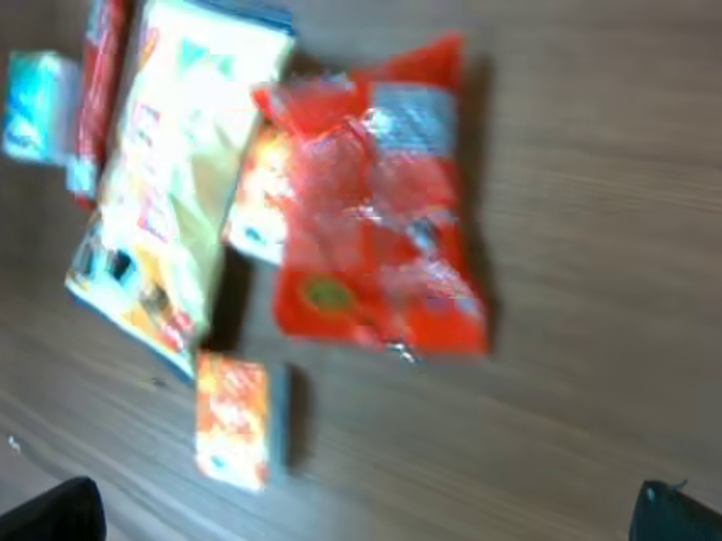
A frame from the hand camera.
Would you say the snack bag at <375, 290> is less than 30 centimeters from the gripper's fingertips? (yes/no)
Yes.
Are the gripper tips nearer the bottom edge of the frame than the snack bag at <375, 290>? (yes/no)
Yes.
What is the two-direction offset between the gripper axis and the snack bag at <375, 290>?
Right 0.3 centimeters / down 3.7 centimeters.
